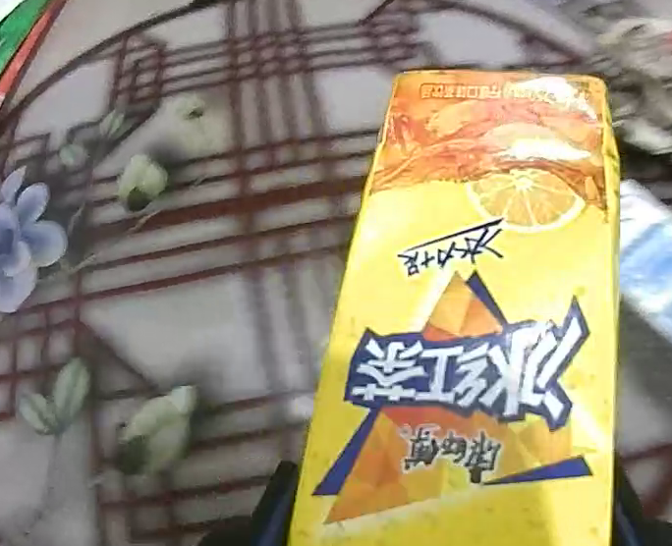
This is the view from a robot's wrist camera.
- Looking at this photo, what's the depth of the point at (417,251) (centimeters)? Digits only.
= 11.3
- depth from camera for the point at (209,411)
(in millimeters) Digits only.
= 229
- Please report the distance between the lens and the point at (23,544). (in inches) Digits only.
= 7.8
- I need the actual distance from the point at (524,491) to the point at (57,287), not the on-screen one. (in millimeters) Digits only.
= 244
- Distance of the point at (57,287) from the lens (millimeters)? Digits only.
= 267
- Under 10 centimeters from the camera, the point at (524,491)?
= yes
